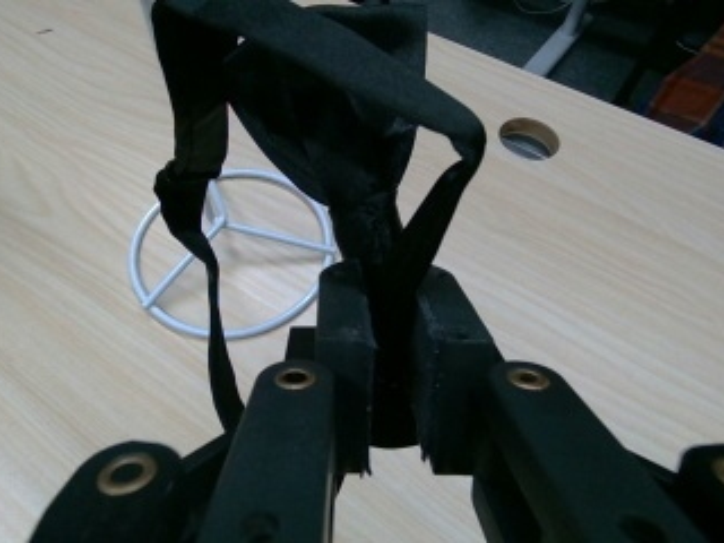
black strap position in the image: (x=313, y=125)
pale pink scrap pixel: not in the image
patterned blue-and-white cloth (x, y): no patterned blue-and-white cloth in this image
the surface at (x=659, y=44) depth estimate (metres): 1.032
